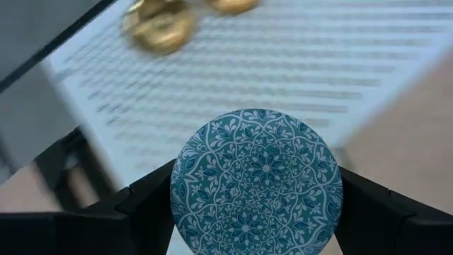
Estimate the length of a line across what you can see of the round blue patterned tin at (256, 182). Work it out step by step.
Actual size ≈ 6.2 cm
Endpoints: (170, 182), (341, 182)
Size in pixels = 341 - 170 = 171 px
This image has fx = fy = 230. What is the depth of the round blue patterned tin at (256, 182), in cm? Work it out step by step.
Distance = focal length * actual size / size in pixels = 230 * 6.2 / 171 = 8.3 cm
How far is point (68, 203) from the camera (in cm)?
34.7
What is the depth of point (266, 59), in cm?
19.3
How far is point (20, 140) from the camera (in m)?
1.389
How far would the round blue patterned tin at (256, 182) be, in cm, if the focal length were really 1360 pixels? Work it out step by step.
Distance = focal length * actual size / size in pixels = 1360 * 6.2 / 171 = 49.3 cm
